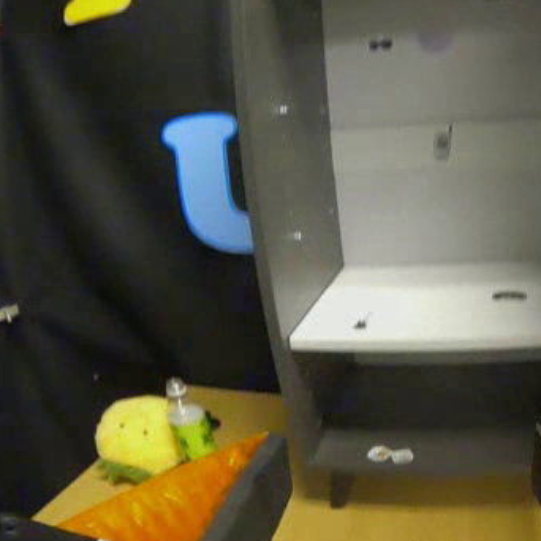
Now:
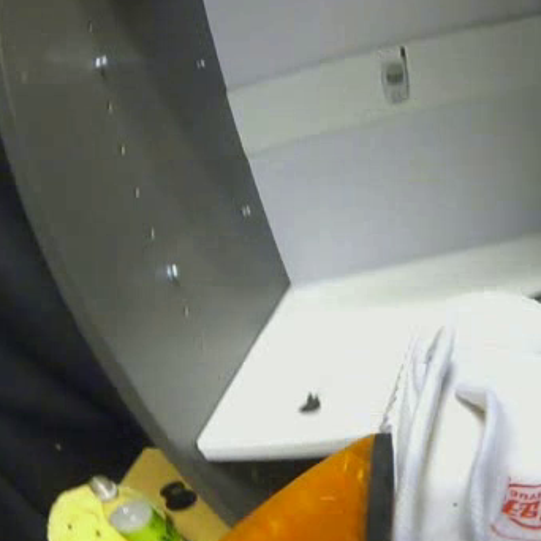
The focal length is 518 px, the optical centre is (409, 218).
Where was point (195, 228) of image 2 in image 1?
[309, 213]
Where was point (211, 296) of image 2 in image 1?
[308, 260]
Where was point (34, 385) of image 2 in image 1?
[98, 317]
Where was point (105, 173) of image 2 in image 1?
[275, 176]
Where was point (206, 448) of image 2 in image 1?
[293, 342]
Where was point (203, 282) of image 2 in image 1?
[307, 249]
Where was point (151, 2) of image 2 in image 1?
[301, 69]
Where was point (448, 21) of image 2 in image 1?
[485, 112]
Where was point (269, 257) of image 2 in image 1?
[336, 245]
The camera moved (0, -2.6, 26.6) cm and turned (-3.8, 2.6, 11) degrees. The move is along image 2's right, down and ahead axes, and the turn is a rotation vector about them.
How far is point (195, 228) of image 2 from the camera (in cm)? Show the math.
Same point in image 1: (309, 213)
Lens distortion: too large to triangulate
Depth ≈ 36.9 cm
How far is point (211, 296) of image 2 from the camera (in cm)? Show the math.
Same point in image 1: (308, 260)
Lens distortion: too large to triangulate
Depth ≈ 36.4 cm
